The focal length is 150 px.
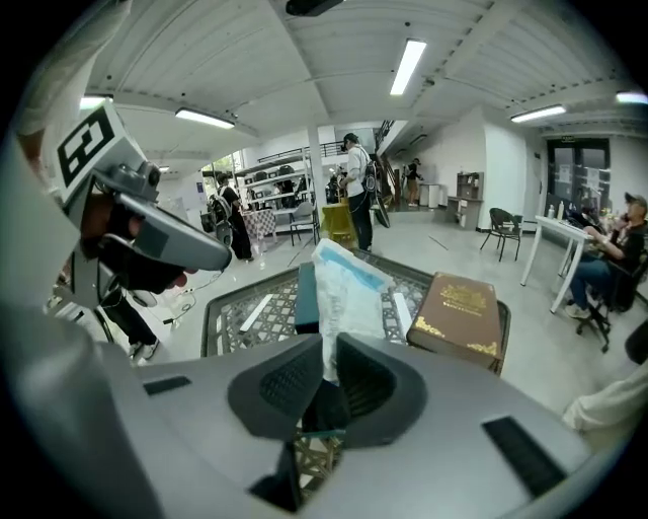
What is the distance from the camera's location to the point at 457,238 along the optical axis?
2317 millimetres

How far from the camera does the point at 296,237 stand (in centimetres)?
337.0

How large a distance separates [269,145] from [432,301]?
579.6 centimetres

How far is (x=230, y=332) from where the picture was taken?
1.025 feet

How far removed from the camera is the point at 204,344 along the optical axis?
0.269 metres

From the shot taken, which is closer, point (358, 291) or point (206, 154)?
point (358, 291)

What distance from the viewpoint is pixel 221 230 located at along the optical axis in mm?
1935

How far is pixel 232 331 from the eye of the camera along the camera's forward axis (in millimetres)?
316

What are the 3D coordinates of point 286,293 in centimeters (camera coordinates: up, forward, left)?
(-10.9, 44.6, 12.9)

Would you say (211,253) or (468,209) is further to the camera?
(468,209)

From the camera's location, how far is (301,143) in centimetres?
407.7

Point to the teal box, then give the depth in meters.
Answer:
(308, 294), 0.304 meters

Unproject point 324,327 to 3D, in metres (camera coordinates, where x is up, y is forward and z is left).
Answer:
(-0.054, 0.110, 0.003)

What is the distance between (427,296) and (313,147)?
4.045m

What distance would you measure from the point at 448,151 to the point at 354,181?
3.674m

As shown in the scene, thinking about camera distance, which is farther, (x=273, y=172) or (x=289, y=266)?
(x=273, y=172)

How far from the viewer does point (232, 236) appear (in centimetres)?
212.2

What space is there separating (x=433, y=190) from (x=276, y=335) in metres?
5.168
